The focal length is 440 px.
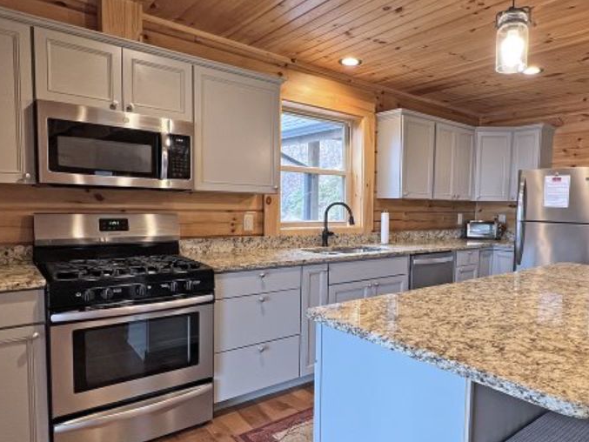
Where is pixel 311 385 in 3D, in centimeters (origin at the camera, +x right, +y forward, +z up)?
(15, 307, -116)

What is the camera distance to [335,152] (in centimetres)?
399

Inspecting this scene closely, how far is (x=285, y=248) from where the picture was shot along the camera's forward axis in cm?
346

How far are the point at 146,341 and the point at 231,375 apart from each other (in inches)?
22.4

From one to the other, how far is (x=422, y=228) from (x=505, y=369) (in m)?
3.68

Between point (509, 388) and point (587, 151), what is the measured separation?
4.24 meters

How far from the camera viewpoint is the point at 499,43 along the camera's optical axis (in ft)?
4.32

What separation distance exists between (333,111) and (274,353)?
6.82 feet

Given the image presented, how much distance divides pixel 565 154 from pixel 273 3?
3437 millimetres

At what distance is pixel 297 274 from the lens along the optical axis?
286 centimetres

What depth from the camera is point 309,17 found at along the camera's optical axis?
269 centimetres

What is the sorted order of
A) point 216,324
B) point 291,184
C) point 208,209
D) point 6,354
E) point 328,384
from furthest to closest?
1. point 291,184
2. point 208,209
3. point 216,324
4. point 6,354
5. point 328,384

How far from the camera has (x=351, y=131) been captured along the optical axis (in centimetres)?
401

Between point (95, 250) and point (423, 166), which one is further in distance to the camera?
point (423, 166)

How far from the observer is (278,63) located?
341 cm

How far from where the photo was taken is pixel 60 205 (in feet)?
8.65

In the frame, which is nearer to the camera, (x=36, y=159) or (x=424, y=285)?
(x=36, y=159)

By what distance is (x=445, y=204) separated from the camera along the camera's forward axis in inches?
182

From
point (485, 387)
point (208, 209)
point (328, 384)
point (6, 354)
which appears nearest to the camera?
point (485, 387)

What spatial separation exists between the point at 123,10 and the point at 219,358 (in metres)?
2.02

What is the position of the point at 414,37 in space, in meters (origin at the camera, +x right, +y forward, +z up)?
(0.82, 2.86, 1.22)

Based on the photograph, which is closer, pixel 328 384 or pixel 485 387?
pixel 485 387

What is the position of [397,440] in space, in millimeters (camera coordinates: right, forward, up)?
(290, 1157, -608)
